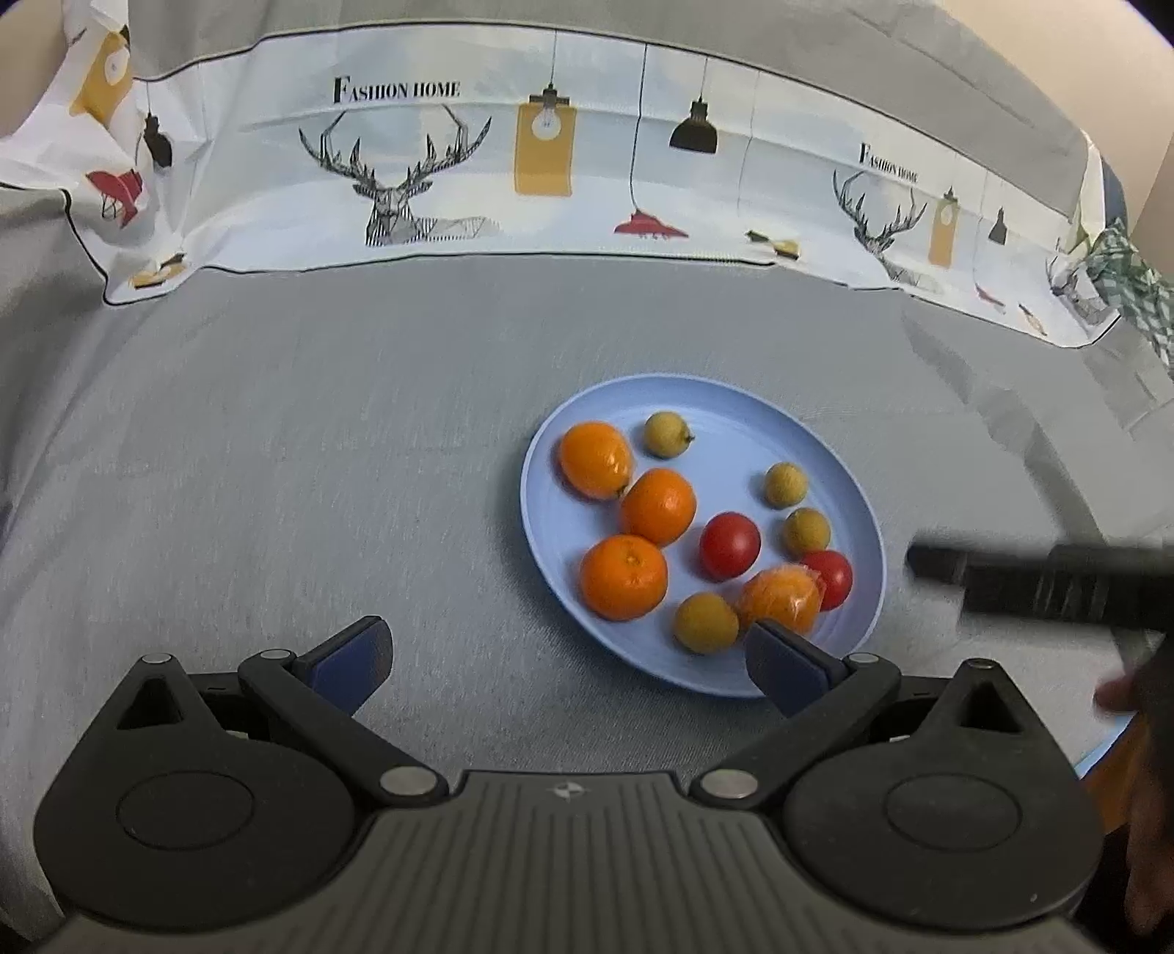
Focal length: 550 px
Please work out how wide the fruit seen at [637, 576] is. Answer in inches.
Looks like 1.6 inches.
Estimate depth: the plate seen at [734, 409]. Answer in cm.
Depth: 33.0 centimetres.
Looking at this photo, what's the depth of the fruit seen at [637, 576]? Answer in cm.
Roughly 23.3 centimetres from the viewpoint.
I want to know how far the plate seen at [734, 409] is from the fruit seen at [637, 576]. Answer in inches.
Straight line: 5.9 inches.
